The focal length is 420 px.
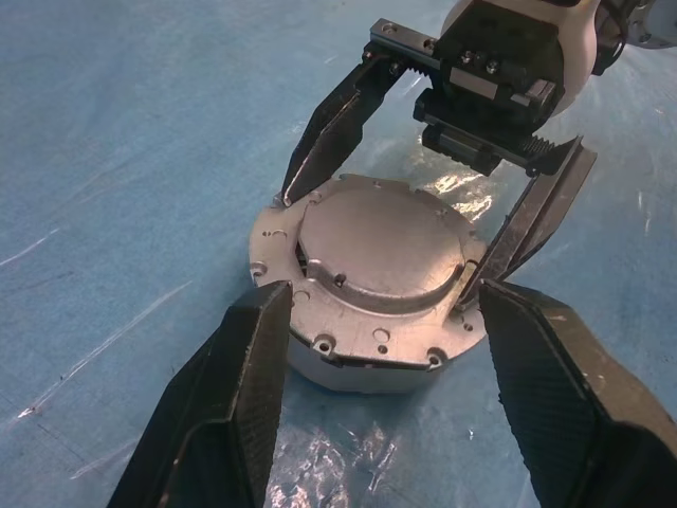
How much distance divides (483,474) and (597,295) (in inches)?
4.92

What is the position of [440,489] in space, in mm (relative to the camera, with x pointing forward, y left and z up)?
(150, -37, -85)

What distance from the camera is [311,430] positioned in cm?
15.3

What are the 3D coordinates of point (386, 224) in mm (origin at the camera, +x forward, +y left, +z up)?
(150, -17, 11)

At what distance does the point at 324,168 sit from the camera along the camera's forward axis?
166mm

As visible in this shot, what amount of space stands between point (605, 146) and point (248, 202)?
0.939ft

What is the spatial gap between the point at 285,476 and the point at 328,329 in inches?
2.30

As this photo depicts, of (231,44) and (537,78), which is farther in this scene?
(231,44)

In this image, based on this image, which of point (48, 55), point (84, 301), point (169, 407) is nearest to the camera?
point (169, 407)

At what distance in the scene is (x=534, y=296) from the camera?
8.2 centimetres

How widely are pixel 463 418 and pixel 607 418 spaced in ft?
0.382

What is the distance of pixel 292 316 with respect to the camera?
0.417 ft

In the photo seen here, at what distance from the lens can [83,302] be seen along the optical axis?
0.531ft

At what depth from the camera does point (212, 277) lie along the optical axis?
179mm

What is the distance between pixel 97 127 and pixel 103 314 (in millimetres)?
114

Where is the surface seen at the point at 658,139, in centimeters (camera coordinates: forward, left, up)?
(34.5, -26.9, 9.9)

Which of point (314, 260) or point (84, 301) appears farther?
point (84, 301)

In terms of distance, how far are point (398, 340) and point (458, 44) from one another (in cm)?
10.5

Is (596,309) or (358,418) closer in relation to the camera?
(358,418)

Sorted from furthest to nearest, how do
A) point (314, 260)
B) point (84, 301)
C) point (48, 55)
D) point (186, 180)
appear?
point (48, 55), point (186, 180), point (84, 301), point (314, 260)

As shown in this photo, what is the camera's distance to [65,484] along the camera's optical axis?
128mm

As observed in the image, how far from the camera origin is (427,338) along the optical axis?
5.07 inches

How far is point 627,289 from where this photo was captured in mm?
229
